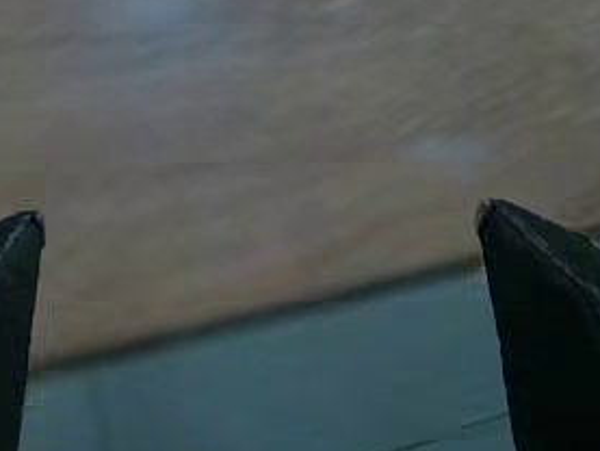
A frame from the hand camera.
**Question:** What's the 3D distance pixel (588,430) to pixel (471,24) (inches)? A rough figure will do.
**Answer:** 9 inches

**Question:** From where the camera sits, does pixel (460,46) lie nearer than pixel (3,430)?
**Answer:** nope

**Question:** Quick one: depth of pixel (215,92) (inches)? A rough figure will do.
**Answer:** 10 inches

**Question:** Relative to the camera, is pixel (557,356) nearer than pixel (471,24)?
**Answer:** yep

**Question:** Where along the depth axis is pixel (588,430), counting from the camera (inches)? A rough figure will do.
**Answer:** 3 inches

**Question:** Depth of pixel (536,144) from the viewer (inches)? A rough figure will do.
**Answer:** 10 inches

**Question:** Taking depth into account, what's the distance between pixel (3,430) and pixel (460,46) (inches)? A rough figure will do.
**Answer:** 9 inches

